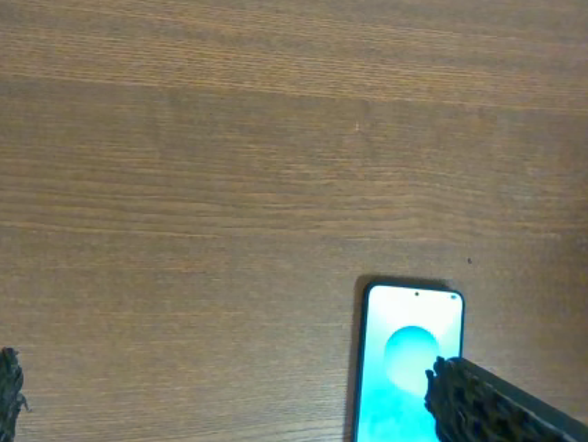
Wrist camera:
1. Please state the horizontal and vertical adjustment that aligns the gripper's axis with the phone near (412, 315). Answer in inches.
Right 5.1 inches, down 5.2 inches.
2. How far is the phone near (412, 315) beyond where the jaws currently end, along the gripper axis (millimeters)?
189 millimeters.
